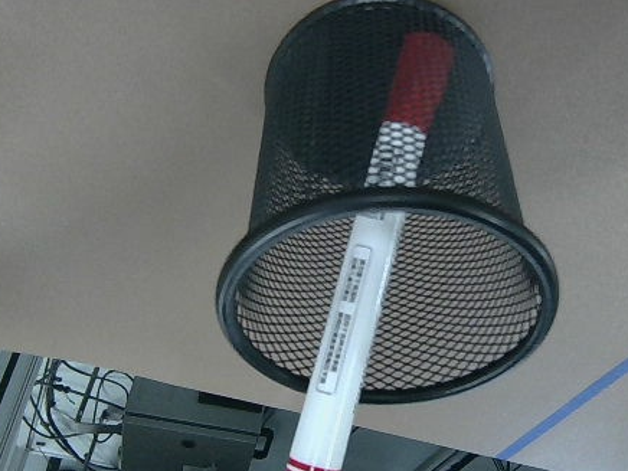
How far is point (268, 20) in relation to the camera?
0.761 ft

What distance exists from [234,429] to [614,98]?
1.426 meters

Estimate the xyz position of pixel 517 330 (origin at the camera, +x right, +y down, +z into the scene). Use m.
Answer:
(0.068, 0.032, 0.218)

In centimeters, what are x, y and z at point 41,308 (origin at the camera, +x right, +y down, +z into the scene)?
(-14.0, 3.8, 35.6)

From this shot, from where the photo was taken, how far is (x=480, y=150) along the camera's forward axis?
193 millimetres

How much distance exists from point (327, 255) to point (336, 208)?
0.233 feet

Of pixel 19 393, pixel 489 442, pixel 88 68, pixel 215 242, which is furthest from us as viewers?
pixel 19 393

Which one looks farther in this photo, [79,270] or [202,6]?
[79,270]

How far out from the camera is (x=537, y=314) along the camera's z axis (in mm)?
192

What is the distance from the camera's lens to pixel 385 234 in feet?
0.633

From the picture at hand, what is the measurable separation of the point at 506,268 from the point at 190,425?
1414 millimetres

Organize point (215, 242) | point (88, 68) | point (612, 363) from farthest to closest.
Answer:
1. point (612, 363)
2. point (215, 242)
3. point (88, 68)

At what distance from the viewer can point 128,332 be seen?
0.368 m

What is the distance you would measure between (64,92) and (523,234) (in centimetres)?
18.0

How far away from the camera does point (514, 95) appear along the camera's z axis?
0.246 meters

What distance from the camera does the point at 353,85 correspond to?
0.201 meters

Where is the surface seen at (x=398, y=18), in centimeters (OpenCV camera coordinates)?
(2.7, -7.0, 21.6)

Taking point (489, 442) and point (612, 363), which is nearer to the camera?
point (612, 363)

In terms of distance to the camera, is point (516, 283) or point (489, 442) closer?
point (516, 283)

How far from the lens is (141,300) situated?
34.7 centimetres

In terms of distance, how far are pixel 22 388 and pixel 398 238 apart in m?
0.922

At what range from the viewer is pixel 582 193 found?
0.278 metres
